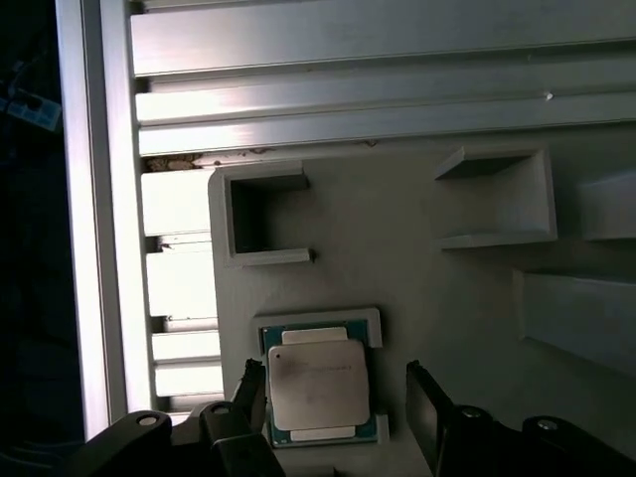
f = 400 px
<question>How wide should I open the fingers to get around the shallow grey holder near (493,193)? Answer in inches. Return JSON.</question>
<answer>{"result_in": 1.4}</answer>
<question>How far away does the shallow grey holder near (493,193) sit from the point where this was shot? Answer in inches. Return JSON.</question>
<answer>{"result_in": 7.2}</answer>
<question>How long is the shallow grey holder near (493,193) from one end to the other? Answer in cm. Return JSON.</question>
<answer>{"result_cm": 5.1}</answer>
